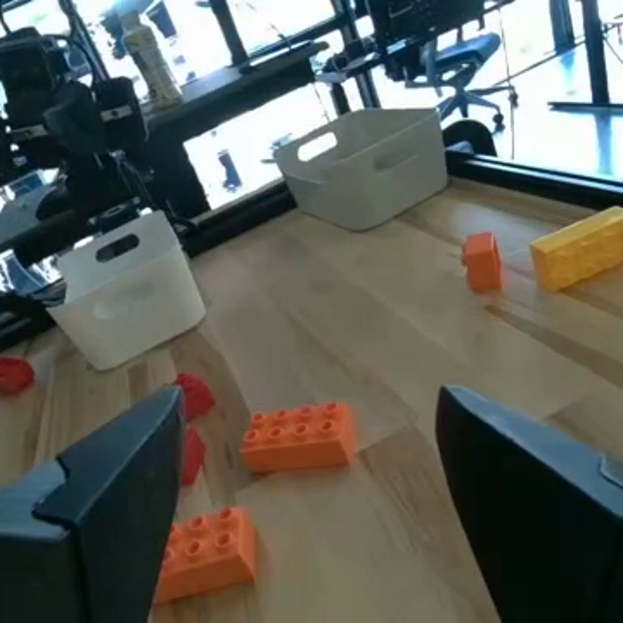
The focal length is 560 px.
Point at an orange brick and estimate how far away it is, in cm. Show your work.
Position in the image: (481, 248)
Edges: (475, 234), (487, 290)
Span in the image = √((487 − 475)² + (290 − 234)²) = 57 px
Physical span ≈ 4.3 cm
Depth = focal length × physical span / span in the image = 560 × 4.3 / 57 = 42.2 cm
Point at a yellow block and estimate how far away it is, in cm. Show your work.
Position in the image: (592, 244)
Edges: (576, 224), (596, 272)
Span in the image = √((596 − 576)² + (272 − 224)²) = 52 px
Physical span ≈ 3.5 cm
Depth = focal length × physical span / span in the image = 560 × 3.5 / 52 = 37.7 cm
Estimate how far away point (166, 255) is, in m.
0.52
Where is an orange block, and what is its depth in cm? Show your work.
Position in the image: (211, 542)
Edges: (192, 519), (210, 591)
Span in the image = √((210 − 192)² + (591 − 519)²) = 74 px
Physical span ≈ 3.6 cm
Depth = focal length × physical span / span in the image = 560 × 3.6 / 74 = 27.2 cm
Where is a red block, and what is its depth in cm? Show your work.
Position in the image: (196, 391)
Edges: (190, 374), (202, 414)
Span in the image = √((202 − 190)² + (414 − 374)²) = 42 px
Physical span ≈ 3.1 cm
Depth = focal length × physical span / span in the image = 560 × 3.1 / 42 = 41.3 cm
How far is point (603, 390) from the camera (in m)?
0.29
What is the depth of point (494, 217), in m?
0.51
